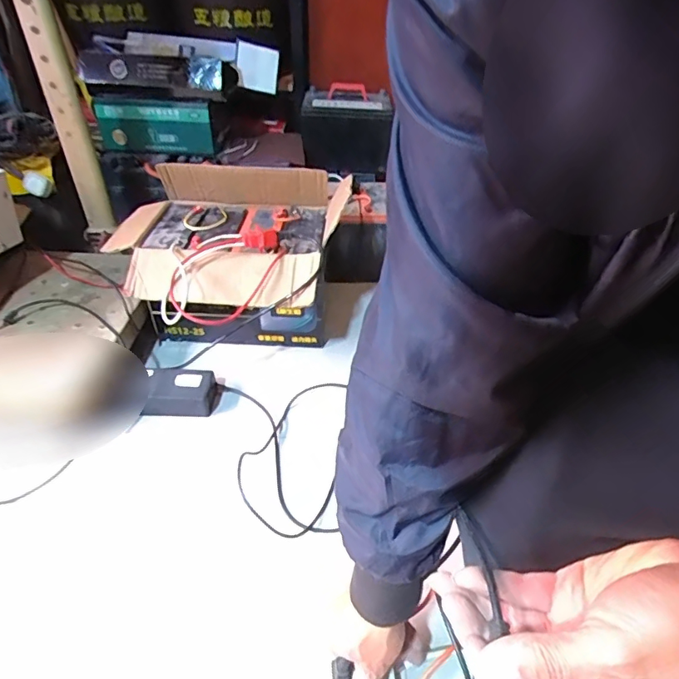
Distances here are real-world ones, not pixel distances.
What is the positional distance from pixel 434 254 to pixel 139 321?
73.9 cm

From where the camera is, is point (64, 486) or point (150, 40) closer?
point (64, 486)

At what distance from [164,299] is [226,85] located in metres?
0.574

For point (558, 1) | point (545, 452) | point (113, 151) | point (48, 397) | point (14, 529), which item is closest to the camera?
point (558, 1)

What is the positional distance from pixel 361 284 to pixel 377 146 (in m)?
0.445

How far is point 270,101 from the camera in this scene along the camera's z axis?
126.3 centimetres

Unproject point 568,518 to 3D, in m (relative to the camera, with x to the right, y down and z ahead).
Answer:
(0.142, 0.111, 0.301)

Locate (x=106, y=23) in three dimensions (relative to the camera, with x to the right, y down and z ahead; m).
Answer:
(-0.534, -0.722, 1.113)

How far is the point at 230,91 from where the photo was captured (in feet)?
3.608

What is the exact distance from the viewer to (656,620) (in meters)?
0.229

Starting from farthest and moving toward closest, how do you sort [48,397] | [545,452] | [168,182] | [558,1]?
[168,182], [48,397], [545,452], [558,1]

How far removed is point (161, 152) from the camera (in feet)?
3.701

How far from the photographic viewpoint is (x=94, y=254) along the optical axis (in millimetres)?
969

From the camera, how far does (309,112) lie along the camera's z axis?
123.0cm

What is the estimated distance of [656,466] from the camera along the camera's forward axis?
0.957 feet

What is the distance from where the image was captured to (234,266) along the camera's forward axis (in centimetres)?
79.7

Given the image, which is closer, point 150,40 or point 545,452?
point 545,452

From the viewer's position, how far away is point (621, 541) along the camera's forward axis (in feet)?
0.960

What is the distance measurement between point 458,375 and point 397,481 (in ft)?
0.353

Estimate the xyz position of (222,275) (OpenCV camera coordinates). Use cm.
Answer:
(-19.0, -10.5, 79.1)

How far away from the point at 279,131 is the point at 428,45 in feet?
4.066

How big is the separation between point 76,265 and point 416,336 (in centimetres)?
86.3

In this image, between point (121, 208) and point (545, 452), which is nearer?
point (545, 452)
